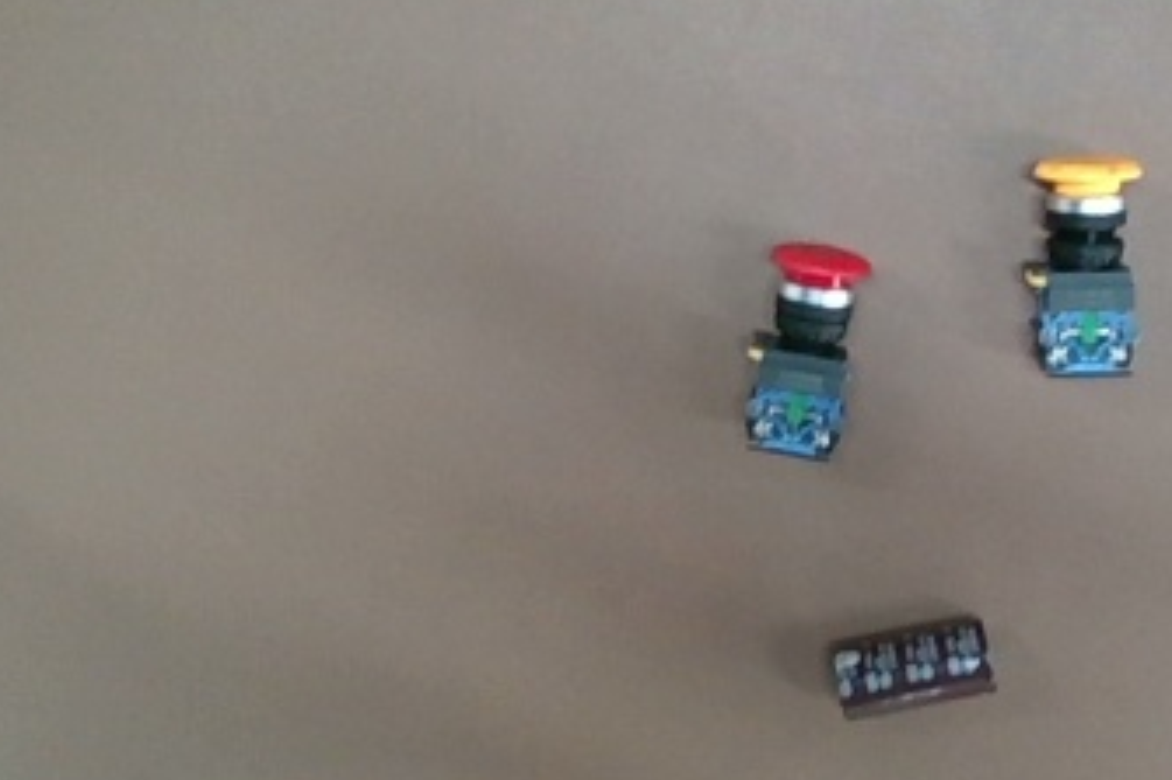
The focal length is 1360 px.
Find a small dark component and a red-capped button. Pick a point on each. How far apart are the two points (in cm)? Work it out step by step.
Small dark component: pixel (907, 669), depth ≈ 53.3 cm
Red-capped button: pixel (806, 358), depth ≈ 50.8 cm
Offset in the image plane ≈ 12.9 cm
Depth offset = 53.3 - 50.8 = 2.5 cm
Total distance = √(offset in the image plane² + depth offset²) = √(12.9² + 2.5²) = 13.1 cm
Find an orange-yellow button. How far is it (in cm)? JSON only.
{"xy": [1082, 278], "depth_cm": 49.8}
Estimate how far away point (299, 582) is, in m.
0.564
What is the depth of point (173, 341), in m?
0.549
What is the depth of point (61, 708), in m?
0.579
